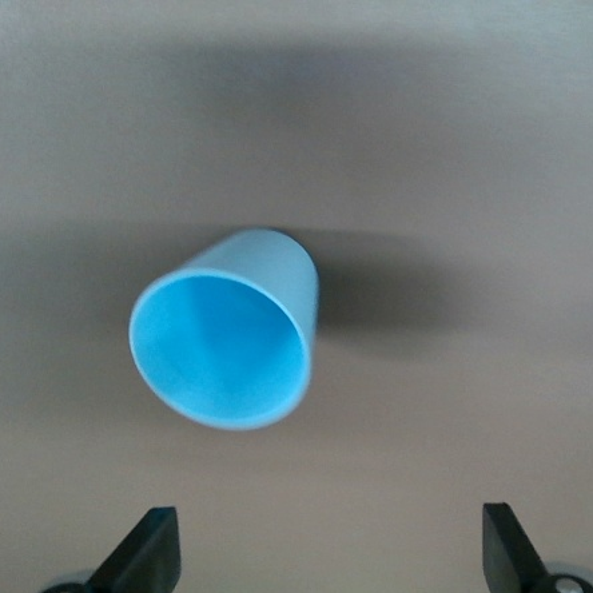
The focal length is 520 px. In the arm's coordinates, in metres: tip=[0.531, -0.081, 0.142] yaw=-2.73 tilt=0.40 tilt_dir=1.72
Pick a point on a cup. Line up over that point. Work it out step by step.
Cup: at (254, 363)
Where the gripper would land: (371, 305)
Gap right in the picture ≈ -0.058 m
Gap up in the picture ≈ -0.016 m
Picture right, in the arm's axes = (cos(yaw), sin(yaw)) = (cos(-2.73), sin(-2.73)) = (-0.916, -0.400)
Picture up, in the arm's axes = (-sin(yaw), cos(yaw)) = (0.400, -0.916)
Move = gap right × picture right + gap up × picture up = -0.058 × (-0.916, -0.400) + (-0.016) × (0.400, -0.916) = (0.047, 0.038) m
New position = tip + move = (0.531, -0.081) + (0.047, 0.038) = (0.578, -0.043) m
Length of the move = √(0.047² + 0.038²) = 0.060 m
Lined up to begin with (within 0.02 m)? 0.060 ≥ 0.02, so no
